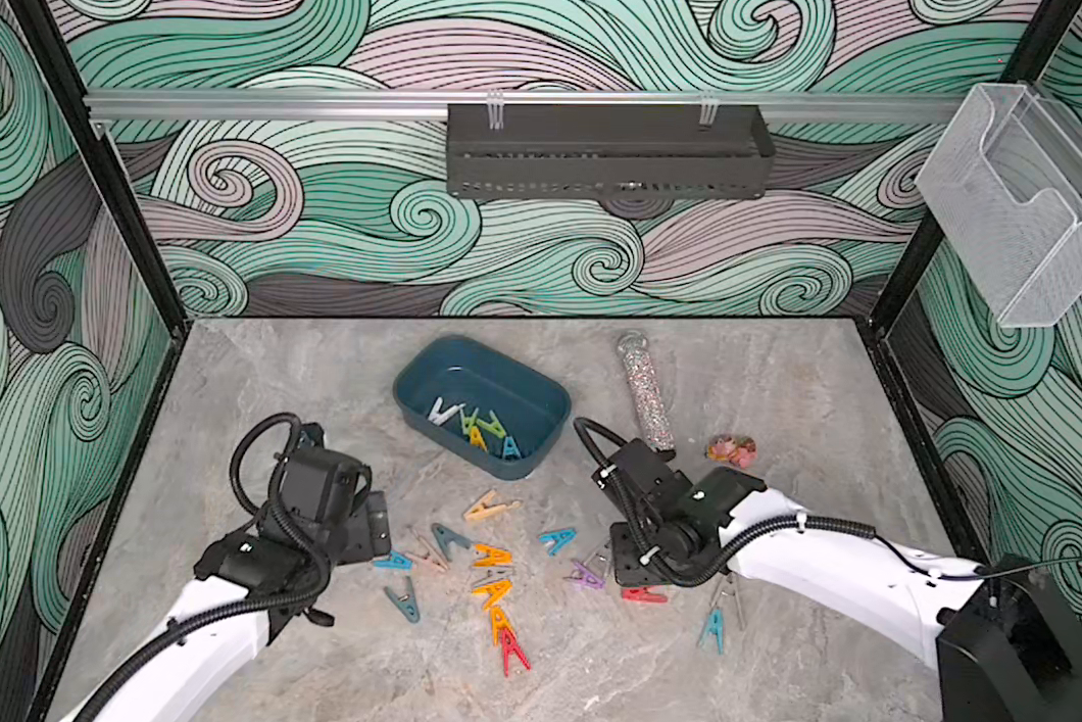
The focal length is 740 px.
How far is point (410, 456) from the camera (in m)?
1.06
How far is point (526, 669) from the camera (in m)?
0.87
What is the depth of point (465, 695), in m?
0.85
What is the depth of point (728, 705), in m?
0.84
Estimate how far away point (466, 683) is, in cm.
85.9
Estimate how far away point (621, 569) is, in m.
0.78
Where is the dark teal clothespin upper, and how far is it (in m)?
(444, 537), 0.968 m
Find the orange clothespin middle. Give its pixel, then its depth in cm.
(492, 592), 92.4 cm
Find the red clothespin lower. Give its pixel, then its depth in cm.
(510, 645), 87.9 cm
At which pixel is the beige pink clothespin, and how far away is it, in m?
(432, 558), 0.947 m
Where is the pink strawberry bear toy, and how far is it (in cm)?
(741, 449), 102.5 cm
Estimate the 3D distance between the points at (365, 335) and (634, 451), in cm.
63.9
